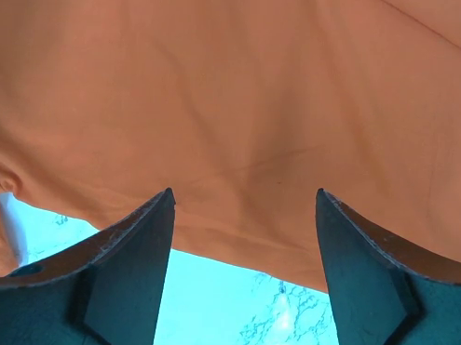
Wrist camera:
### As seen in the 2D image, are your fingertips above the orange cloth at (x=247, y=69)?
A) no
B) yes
A) no

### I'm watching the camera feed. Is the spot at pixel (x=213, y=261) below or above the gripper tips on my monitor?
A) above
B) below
B) below

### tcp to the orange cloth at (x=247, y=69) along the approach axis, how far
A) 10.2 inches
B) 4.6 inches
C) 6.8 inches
B) 4.6 inches

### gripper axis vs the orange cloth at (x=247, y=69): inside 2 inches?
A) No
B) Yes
B) Yes

